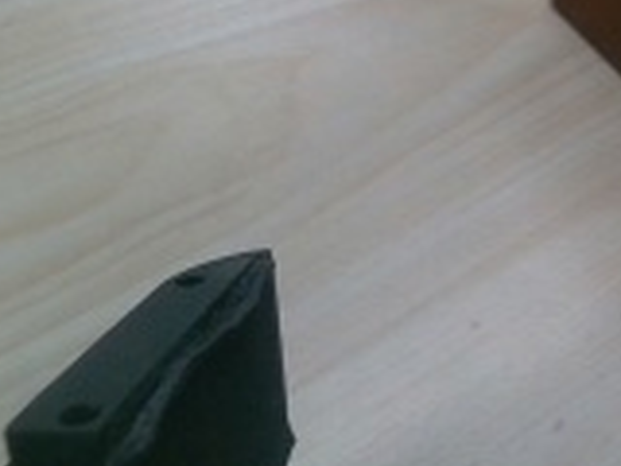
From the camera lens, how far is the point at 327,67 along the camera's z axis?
0.183 meters

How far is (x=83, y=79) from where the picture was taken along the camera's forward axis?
18.3cm

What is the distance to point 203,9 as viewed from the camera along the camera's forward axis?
19.3 centimetres

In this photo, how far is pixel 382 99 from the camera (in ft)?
0.582

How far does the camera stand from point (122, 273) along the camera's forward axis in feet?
0.519

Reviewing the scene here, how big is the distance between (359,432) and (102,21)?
0.348 feet

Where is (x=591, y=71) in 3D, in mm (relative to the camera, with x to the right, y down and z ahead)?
(62, -36, 178)

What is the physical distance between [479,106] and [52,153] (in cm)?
8.3

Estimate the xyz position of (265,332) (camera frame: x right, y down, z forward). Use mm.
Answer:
(-4, 10, 89)

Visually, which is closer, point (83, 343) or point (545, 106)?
point (83, 343)

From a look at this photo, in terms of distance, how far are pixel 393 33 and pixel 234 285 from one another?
4.48 inches

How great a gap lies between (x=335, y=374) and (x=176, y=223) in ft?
0.138

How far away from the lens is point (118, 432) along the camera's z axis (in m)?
0.068

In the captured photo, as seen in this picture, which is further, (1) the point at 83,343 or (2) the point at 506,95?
(2) the point at 506,95

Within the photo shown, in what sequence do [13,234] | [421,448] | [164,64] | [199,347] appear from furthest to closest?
[164,64] > [13,234] > [421,448] > [199,347]

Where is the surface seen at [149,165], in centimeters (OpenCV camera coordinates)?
(-2.9, -1.3, 17.1)

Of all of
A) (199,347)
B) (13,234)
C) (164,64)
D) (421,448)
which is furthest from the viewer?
(164,64)

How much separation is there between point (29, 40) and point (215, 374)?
0.427ft

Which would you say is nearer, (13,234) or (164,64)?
(13,234)

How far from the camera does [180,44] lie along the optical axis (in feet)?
0.616

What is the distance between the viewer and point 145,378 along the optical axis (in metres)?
0.073

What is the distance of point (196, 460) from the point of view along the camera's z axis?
0.077 m

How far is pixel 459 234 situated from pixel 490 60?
47 mm
